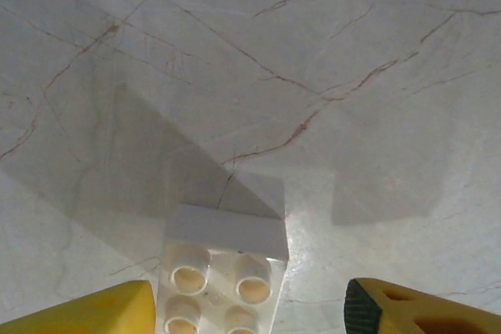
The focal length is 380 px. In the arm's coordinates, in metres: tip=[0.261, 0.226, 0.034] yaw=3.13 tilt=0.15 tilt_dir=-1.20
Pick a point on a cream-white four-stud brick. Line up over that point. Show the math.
Cream-white four-stud brick: pixel (220, 281)
Going straight down, the gripper lands at: (250, 300)
Offset right in the picture ≈ -0.007 m
Offset up in the picture ≈ 0.004 m
Picture right, in the arm's axes = (cos(yaw), sin(yaw)) = (cos(3.13), sin(3.13)) = (-1.000, 0.012)
Picture up, in the arm's axes = (-sin(yaw), cos(yaw)) = (-0.012, -1.000)
Move = offset right × picture right + offset up × picture up = -0.007 × (-1.000, 0.012) + 0.004 × (-0.012, -1.000) = (0.007, -0.004) m
New position = tip + move = (0.261, 0.226) + (0.007, -0.004) = (0.268, 0.222) m
Length of the move = √(0.007² + (-0.004)²) = 0.008 m
Already lined up (within 0.02 m)? 0.008 < 0.02, so yes
